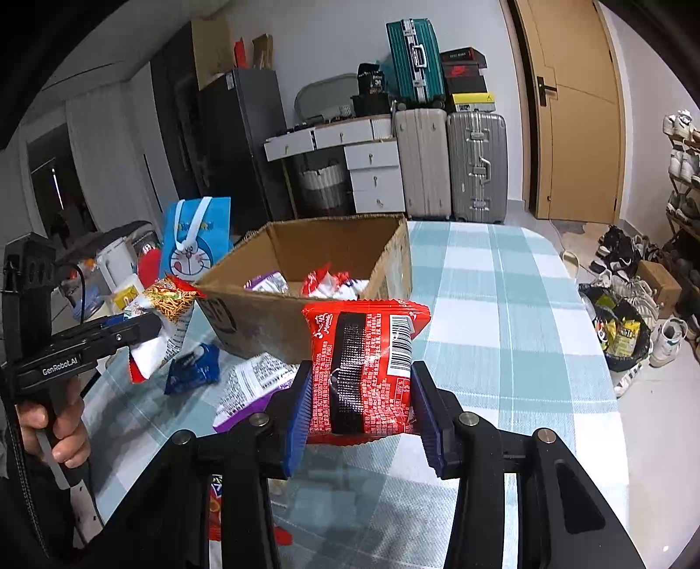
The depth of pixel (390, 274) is 8.6 inches.
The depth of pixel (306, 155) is 71.4 inches.
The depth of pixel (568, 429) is 6.2 inches.
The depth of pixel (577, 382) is 7.4 inches.
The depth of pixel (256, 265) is 13.1 inches.
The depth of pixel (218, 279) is 10.8 inches.
